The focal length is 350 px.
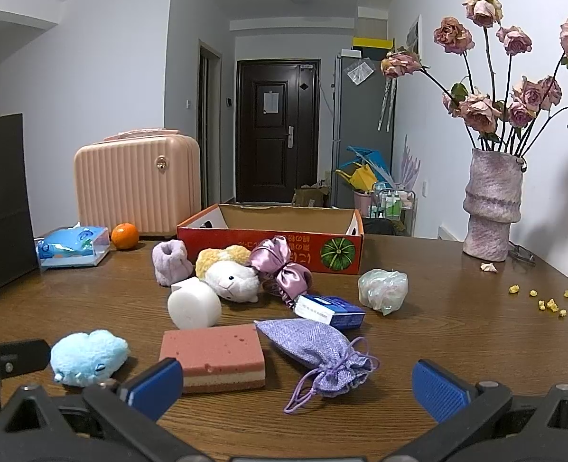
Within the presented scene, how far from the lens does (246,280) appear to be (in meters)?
0.472

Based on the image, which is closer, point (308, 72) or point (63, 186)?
point (63, 186)

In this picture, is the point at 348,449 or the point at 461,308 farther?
the point at 461,308

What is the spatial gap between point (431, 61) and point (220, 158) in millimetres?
3119

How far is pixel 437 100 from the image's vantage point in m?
1.758

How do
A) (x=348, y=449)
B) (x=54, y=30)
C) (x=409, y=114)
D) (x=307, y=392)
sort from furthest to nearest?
(x=54, y=30), (x=409, y=114), (x=307, y=392), (x=348, y=449)

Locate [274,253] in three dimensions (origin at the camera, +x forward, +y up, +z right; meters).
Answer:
(0.486, -0.031, -0.013)

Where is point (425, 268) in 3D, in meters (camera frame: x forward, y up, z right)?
(0.633, -0.068, 0.270)

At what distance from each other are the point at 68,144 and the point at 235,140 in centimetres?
255.1

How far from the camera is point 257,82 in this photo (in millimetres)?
4822

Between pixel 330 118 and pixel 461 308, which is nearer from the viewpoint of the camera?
pixel 461 308

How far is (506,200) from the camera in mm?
637

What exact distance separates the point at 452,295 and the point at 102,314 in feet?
1.769

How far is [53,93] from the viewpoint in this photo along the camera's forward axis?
2860 mm

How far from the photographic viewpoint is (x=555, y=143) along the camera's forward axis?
680 mm

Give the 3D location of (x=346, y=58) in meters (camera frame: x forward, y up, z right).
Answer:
(2.989, 1.624, 0.553)

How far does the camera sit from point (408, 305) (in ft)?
1.600

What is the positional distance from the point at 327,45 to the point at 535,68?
436.4 centimetres

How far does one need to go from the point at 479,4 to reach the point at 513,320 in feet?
1.851

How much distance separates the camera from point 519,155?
62.2 centimetres

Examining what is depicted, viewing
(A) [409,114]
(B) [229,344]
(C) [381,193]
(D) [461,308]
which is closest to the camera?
(B) [229,344]

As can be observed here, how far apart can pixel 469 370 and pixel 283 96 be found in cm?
497.9

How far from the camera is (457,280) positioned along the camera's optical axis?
22.85 inches
